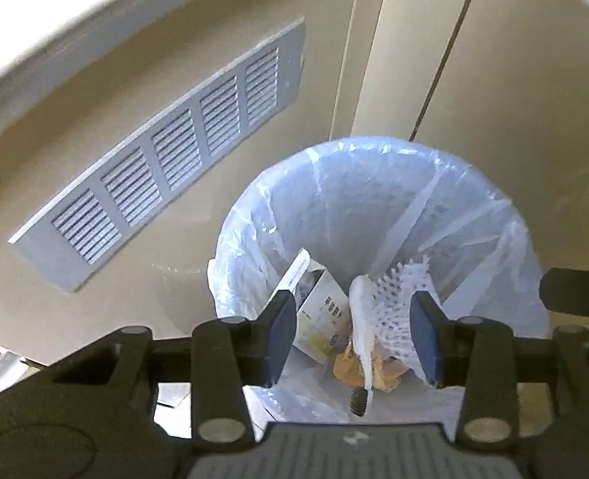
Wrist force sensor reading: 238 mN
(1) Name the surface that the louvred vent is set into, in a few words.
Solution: A beige panel
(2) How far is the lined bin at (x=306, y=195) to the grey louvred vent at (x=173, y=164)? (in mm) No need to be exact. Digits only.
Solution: 127
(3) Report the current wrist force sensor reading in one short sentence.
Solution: The wrist force sensor reads 238 mN.
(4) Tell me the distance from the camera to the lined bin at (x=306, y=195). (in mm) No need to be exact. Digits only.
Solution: 366
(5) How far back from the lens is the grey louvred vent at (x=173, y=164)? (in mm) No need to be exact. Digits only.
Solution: 274
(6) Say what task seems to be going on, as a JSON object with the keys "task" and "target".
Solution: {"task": "dropping something into or picking something out of the bin", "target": "lined bin"}
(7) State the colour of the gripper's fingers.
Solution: Black
